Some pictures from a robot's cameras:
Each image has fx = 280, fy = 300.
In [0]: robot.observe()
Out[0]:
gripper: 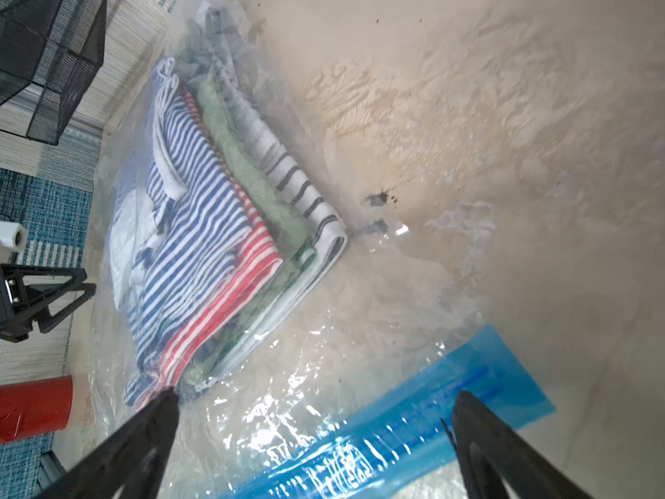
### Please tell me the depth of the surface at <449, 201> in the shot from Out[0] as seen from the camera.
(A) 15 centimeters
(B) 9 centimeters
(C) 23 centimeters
(A) 15 centimeters

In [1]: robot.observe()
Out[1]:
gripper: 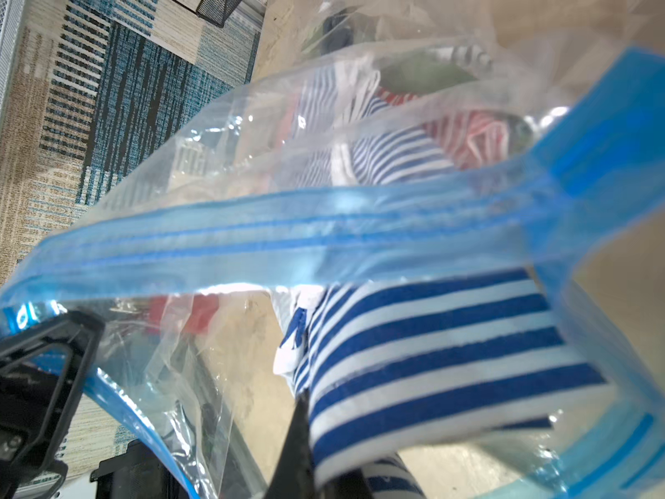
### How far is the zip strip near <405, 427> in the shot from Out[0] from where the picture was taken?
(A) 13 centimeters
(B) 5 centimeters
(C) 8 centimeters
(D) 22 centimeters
(A) 13 centimeters

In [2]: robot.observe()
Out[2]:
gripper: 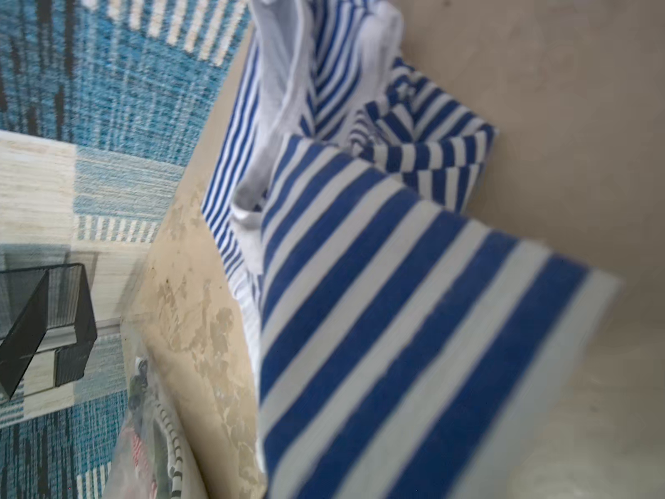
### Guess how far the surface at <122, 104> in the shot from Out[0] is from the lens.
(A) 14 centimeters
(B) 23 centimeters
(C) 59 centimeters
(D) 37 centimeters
(C) 59 centimeters

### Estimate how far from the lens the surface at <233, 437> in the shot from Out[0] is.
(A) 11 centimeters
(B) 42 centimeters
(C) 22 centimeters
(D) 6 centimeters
(C) 22 centimeters

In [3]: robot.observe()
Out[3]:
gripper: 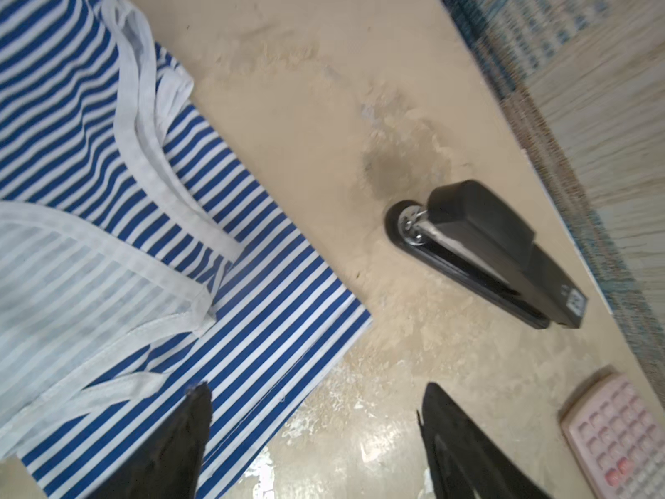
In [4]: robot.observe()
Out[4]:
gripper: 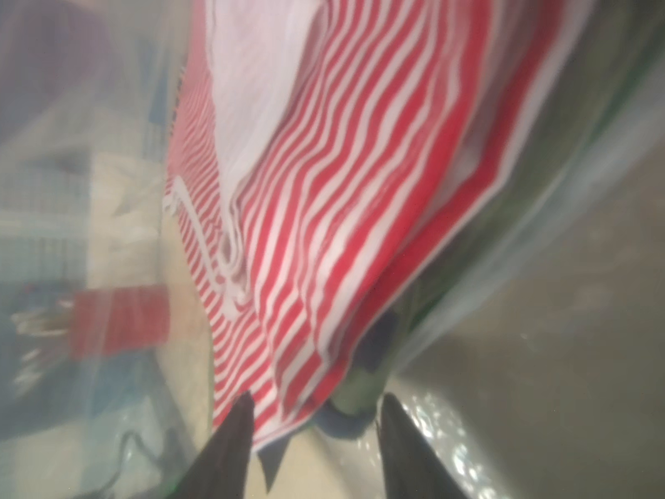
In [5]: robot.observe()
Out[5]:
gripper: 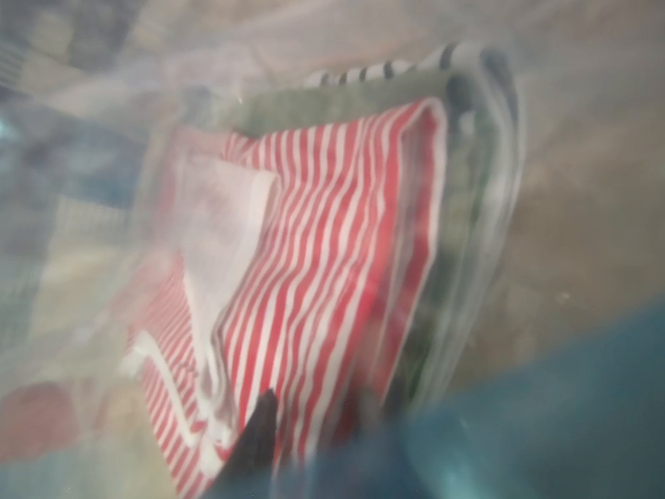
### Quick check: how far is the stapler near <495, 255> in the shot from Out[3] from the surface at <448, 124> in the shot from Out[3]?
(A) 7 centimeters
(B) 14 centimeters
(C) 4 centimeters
(B) 14 centimeters

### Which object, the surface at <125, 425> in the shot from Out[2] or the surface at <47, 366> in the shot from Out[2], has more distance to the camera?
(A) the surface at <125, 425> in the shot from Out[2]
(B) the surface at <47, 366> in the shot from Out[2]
(B) the surface at <47, 366> in the shot from Out[2]

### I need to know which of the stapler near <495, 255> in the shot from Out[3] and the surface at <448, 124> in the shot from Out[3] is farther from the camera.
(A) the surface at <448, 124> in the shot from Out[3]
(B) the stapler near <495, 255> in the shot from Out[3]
(A) the surface at <448, 124> in the shot from Out[3]

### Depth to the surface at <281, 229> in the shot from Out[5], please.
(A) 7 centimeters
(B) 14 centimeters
(B) 14 centimeters

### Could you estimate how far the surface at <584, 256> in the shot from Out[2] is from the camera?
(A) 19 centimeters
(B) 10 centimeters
(B) 10 centimeters

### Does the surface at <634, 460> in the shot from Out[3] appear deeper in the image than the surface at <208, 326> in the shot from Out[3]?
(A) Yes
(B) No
(A) Yes

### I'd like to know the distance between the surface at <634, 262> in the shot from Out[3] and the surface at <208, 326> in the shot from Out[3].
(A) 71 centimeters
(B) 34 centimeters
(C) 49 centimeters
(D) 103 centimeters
(B) 34 centimeters

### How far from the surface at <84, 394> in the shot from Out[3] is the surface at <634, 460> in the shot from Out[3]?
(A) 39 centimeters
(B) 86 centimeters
(A) 39 centimeters

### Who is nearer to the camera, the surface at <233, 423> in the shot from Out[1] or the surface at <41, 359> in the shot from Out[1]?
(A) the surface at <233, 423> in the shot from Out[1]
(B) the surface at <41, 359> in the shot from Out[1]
(B) the surface at <41, 359> in the shot from Out[1]

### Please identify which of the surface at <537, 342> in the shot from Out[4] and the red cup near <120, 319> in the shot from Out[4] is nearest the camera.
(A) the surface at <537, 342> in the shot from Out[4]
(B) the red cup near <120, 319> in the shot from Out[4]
(A) the surface at <537, 342> in the shot from Out[4]

